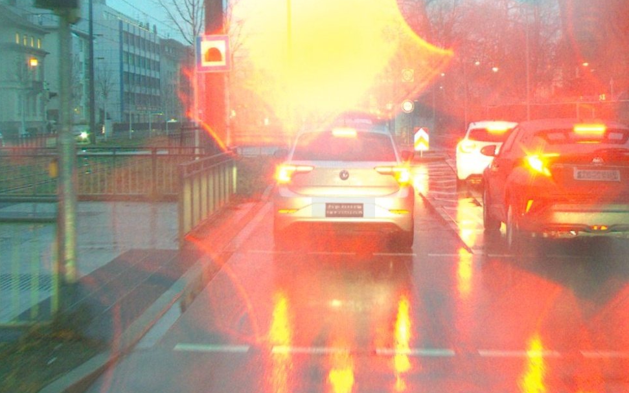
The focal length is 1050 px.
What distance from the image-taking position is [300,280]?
39.5ft

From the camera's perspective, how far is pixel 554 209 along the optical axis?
1124 centimetres

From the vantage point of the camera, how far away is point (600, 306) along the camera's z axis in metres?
11.2

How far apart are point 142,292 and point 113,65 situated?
914 centimetres

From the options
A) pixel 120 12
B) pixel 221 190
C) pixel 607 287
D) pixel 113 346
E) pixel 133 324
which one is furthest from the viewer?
pixel 120 12

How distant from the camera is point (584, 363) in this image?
1118 centimetres

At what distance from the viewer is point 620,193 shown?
36.6ft

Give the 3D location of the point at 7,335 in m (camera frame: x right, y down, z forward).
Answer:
(-2.03, 0.88, 7.14)

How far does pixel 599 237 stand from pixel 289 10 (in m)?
8.20

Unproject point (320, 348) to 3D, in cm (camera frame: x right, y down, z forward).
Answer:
(8, 162, 1192)

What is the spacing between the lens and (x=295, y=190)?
39.6 ft

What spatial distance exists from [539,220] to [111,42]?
8.97m

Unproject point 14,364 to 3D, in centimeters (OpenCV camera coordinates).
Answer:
(-179, 96, 646)

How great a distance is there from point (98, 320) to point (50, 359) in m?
0.62

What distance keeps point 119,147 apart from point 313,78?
3970mm

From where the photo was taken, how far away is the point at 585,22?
36.5 ft

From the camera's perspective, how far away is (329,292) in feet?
39.2

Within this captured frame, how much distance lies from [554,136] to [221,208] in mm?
6442

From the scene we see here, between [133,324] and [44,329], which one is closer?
[44,329]

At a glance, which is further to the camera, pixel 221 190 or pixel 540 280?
pixel 221 190

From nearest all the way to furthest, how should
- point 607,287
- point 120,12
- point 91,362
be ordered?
1. point 91,362
2. point 607,287
3. point 120,12

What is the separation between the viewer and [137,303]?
866 cm

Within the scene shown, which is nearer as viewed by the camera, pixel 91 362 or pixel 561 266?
pixel 91 362
